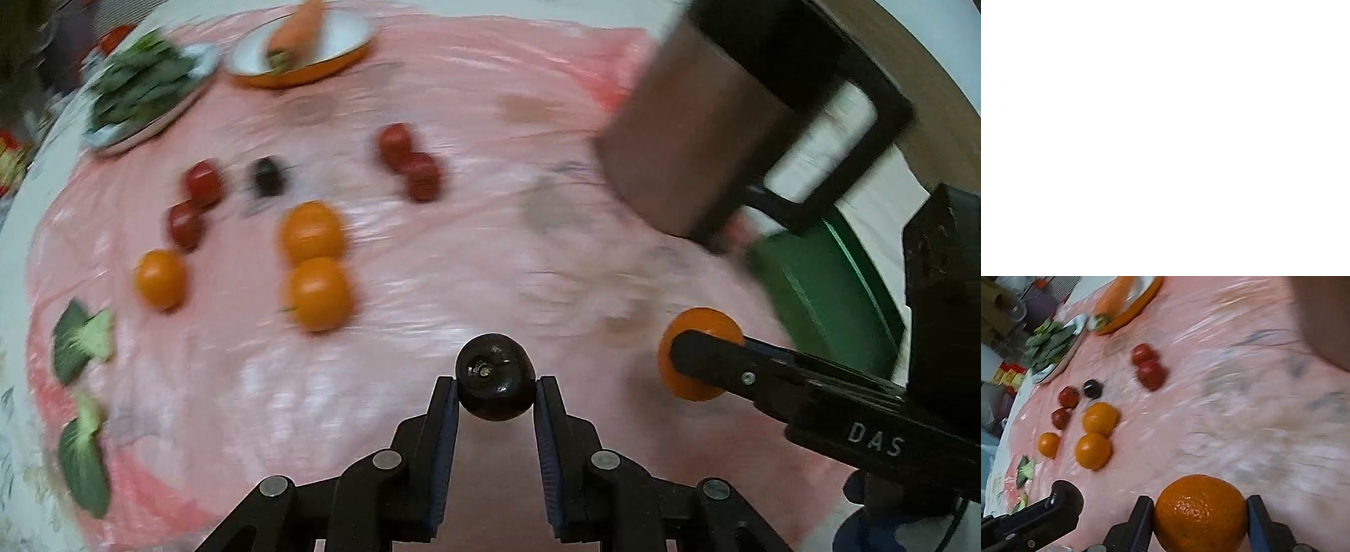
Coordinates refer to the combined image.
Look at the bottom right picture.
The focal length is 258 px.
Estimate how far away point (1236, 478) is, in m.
0.18
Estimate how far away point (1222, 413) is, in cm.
20.9
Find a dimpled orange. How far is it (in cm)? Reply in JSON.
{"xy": [1200, 519], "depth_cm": 9.7}
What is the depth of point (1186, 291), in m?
0.33
